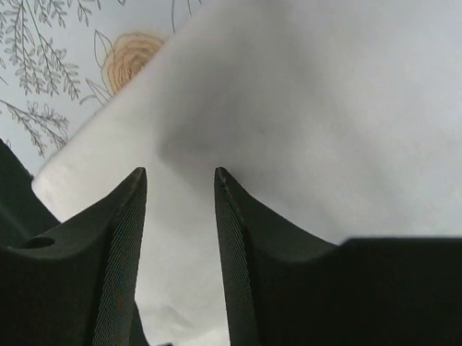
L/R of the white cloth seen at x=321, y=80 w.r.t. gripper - Right
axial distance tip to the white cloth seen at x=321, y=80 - 0.009 meters
